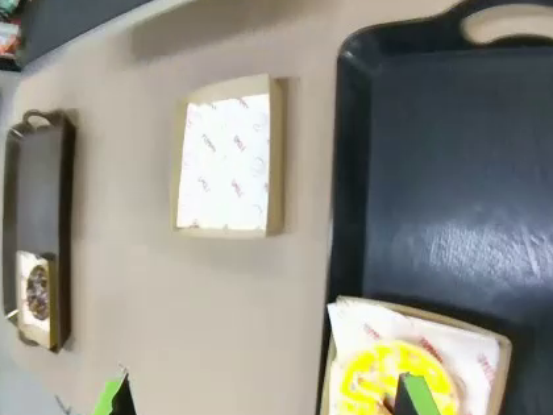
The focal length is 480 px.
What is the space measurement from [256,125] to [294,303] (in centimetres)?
17.0

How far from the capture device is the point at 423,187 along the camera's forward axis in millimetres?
339

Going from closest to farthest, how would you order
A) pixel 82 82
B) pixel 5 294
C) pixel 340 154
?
pixel 340 154
pixel 82 82
pixel 5 294

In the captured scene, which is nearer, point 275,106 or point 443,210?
point 443,210

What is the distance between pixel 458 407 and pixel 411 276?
0.336 feet

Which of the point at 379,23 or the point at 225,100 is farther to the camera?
the point at 225,100

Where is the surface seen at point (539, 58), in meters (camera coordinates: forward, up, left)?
(0.286, 0.106, -0.181)

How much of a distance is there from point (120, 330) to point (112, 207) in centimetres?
16.5

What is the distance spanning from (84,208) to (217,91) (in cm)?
31.7

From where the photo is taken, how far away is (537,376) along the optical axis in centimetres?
27.6

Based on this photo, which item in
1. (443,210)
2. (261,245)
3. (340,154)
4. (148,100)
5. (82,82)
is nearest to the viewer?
(443,210)

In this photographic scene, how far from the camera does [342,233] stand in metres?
0.362

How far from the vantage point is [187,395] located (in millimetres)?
508

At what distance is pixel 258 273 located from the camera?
445 millimetres

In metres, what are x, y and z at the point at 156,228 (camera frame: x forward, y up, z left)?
(0.549, -0.024, 0.142)

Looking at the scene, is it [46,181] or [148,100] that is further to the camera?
[46,181]

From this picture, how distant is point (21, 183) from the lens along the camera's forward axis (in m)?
0.832

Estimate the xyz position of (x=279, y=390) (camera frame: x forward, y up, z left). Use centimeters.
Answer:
(42.4, -17.1, -0.4)

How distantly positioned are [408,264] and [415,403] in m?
0.241

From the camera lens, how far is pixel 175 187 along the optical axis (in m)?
0.496

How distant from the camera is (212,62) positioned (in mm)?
496

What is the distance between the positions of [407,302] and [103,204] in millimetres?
449

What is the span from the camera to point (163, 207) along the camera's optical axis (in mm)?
541
